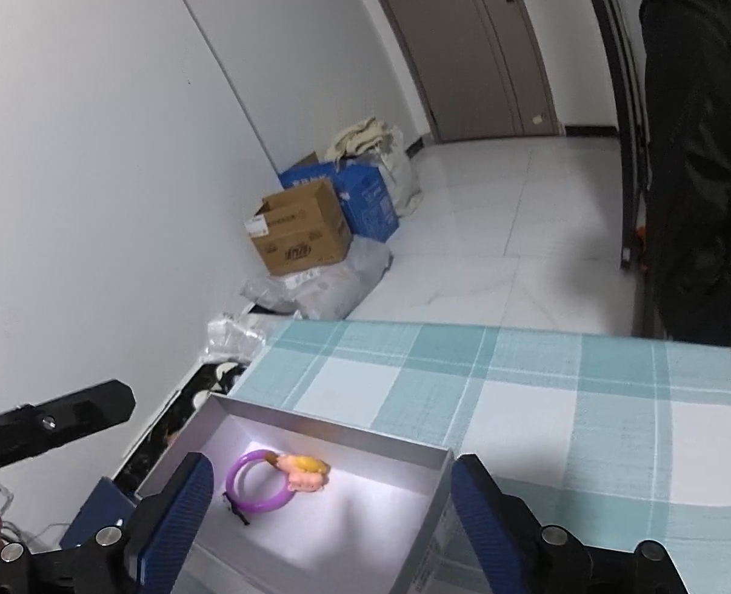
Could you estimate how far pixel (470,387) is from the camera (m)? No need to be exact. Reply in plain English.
The distance from the camera to pixel (470,387) is 0.26 m.
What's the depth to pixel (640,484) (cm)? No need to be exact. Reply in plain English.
The depth of pixel (640,484) is 15 cm.
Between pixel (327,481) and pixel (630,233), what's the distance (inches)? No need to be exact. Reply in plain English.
A string stretched from pixel (327,481) to pixel (630,233) would measure 38 in.
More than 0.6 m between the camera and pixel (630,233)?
yes
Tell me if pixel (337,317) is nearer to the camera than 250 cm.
yes
